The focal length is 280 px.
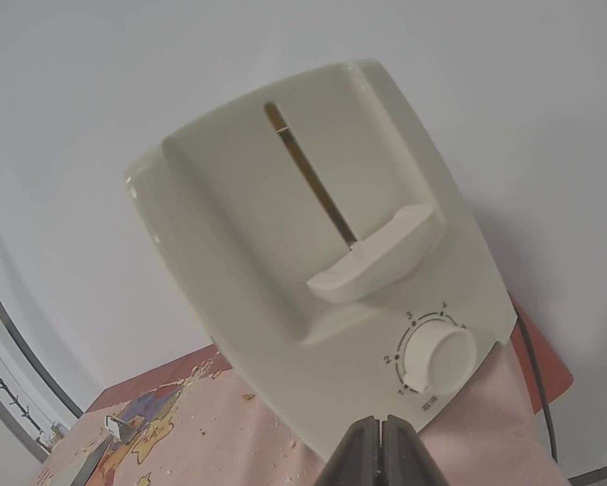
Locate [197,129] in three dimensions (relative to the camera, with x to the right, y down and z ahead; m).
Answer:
(-0.036, -0.037, 0.093)

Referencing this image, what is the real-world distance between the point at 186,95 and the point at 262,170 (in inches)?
12.08

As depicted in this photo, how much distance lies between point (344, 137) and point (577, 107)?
24.5 centimetres

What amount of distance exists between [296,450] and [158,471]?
184 millimetres

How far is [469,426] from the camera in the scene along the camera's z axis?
0.091 metres

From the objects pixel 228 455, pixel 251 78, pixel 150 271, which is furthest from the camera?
pixel 150 271

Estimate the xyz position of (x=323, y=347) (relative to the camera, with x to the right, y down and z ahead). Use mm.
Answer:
(6, 36, 95)

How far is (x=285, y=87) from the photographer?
0.340 ft

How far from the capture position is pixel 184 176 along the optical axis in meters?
0.090

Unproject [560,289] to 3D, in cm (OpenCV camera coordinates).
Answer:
(28.2, 4.7, 22.9)

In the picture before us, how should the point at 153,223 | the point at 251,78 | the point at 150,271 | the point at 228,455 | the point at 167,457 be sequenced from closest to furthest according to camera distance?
the point at 153,223
the point at 228,455
the point at 167,457
the point at 251,78
the point at 150,271

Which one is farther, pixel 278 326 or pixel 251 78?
pixel 251 78

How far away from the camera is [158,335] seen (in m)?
0.559

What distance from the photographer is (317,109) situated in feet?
0.348

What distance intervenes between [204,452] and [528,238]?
1.201 feet

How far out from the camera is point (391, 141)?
11.1 cm

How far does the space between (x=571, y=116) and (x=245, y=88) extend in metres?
0.326

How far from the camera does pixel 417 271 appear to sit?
103mm

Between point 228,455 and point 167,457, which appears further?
point 167,457

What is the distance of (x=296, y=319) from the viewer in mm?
95

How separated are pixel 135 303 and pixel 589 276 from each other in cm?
73.9

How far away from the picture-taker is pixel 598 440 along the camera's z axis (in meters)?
0.255

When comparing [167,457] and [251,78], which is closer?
[167,457]
